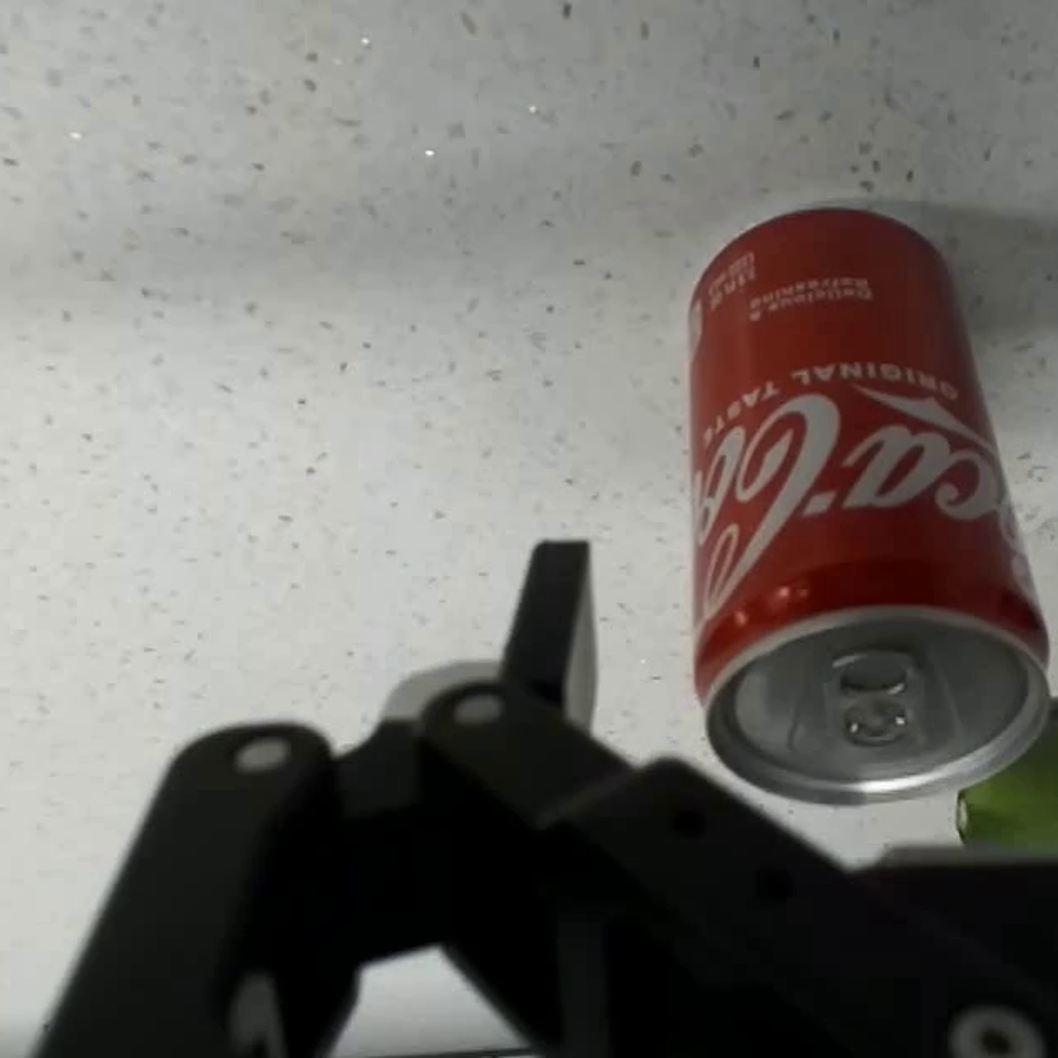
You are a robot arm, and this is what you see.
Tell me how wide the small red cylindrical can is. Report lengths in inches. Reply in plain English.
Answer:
Around 2.1 inches across.
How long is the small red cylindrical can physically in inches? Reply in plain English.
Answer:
Roughly 4.4 inches.
